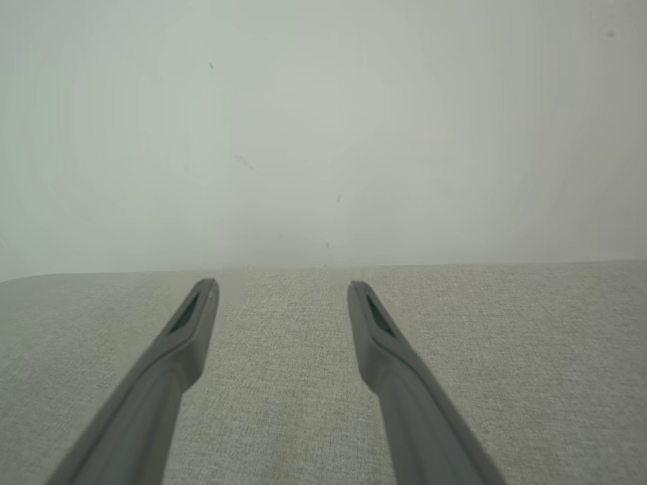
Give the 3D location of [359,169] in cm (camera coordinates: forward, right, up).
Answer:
(56.5, 5.8, 12.1)

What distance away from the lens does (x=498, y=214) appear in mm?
573

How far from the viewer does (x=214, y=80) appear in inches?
20.57

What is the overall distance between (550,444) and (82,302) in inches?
16.43

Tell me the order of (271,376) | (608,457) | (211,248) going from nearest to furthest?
(608,457) < (271,376) < (211,248)

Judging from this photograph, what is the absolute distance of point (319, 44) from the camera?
1.585 feet

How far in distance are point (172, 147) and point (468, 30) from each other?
49.9cm

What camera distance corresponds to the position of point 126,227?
68.5 centimetres

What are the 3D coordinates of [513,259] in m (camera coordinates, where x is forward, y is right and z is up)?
(0.608, 0.325, -0.029)

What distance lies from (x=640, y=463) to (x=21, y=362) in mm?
413

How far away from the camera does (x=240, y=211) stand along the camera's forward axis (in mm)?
629

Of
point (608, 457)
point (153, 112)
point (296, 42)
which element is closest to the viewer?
point (608, 457)

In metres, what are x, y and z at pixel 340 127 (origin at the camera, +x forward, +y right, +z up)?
(0.536, 0.026, 0.183)

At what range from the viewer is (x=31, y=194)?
2.218 ft

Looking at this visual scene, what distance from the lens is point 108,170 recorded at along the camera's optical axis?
62.4cm

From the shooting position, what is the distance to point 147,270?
0.73 meters

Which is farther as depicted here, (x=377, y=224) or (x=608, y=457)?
(x=377, y=224)

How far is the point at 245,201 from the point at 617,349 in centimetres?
53.9

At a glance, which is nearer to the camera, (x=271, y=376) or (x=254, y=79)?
(x=271, y=376)

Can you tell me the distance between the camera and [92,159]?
0.62 meters

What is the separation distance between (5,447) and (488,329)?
12.88 inches

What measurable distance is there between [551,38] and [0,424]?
69.6 cm

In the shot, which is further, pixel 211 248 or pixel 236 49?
pixel 211 248
